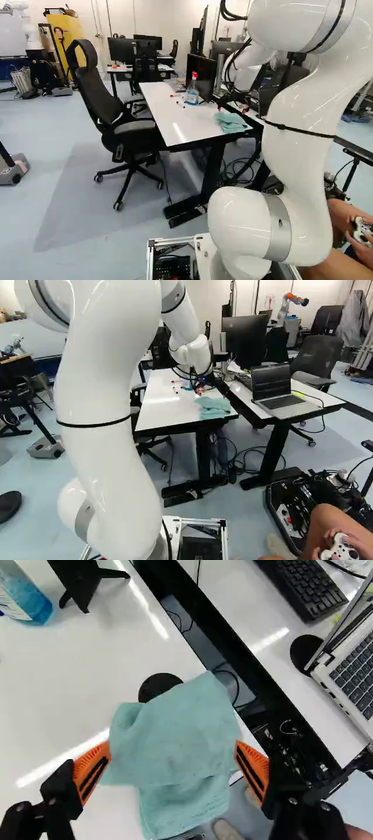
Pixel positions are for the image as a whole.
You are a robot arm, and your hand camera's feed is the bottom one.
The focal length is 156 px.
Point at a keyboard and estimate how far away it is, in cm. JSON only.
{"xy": [300, 580], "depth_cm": 29.7}
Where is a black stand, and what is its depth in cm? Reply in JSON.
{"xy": [79, 574], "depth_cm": 22.3}
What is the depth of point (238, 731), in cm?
25.3
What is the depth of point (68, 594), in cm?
29.1
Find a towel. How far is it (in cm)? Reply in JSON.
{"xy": [180, 738], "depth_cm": 23.5}
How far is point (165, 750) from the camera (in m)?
0.233
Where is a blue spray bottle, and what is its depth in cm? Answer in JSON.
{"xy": [31, 603], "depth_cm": 26.4}
